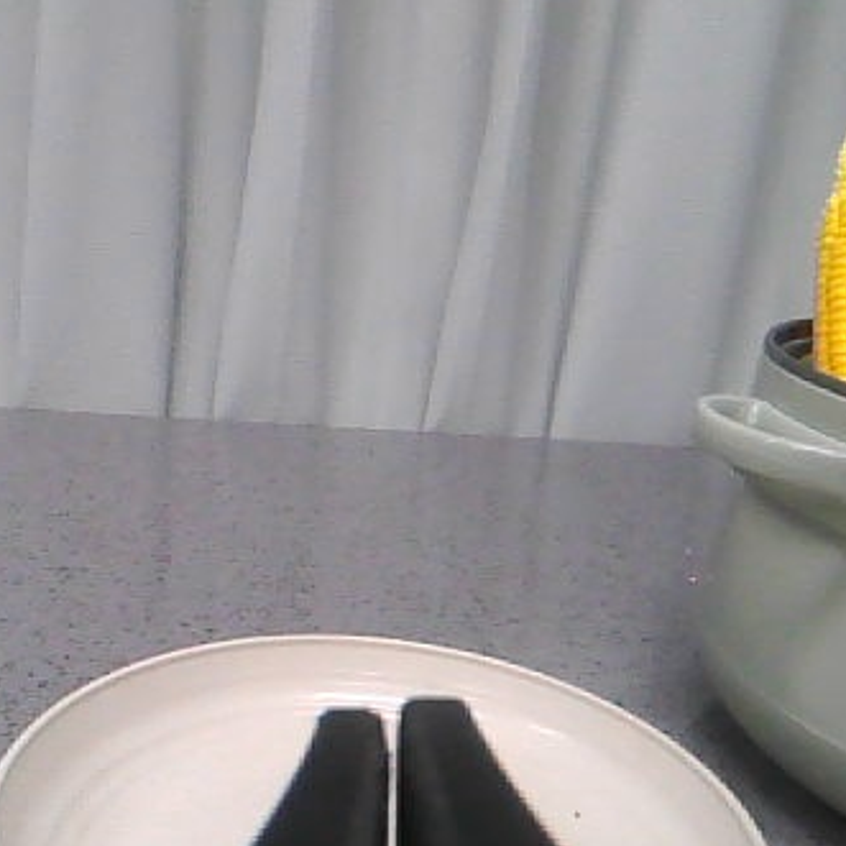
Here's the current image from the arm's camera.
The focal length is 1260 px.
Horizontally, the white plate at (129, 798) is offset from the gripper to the left.
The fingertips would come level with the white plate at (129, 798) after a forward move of 18.7 centimetres.
